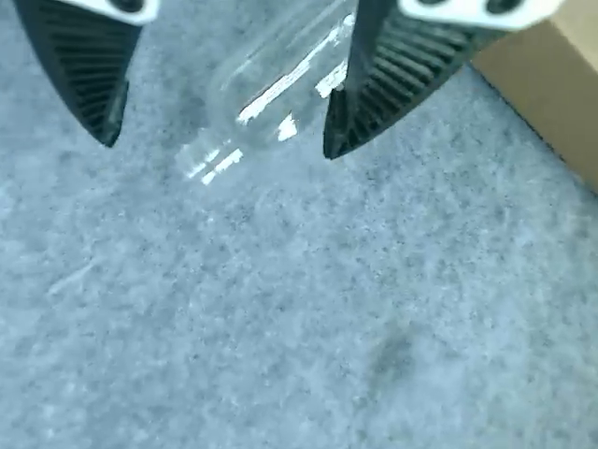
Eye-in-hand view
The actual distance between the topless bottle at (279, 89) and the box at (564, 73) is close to 0.101 m.
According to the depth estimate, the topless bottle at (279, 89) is 0.155 m from the camera.
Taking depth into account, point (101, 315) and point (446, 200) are 0.132 m apart.
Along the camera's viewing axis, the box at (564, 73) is 0.149 m out.
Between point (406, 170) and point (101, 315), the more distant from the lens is point (406, 170).
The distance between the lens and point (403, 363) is 0.156 m.
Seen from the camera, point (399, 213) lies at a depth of 0.161 m.
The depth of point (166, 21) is 0.147 m.
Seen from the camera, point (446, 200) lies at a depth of 0.167 m.
